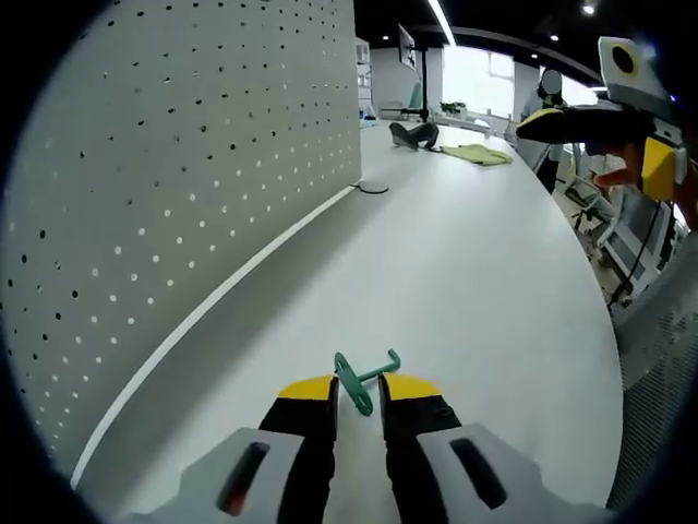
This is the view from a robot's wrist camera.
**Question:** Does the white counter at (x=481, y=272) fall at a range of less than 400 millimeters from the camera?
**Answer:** yes

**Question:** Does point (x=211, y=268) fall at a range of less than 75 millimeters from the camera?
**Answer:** no

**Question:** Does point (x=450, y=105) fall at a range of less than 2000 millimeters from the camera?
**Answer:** no

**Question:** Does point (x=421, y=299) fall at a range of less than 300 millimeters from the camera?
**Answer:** yes

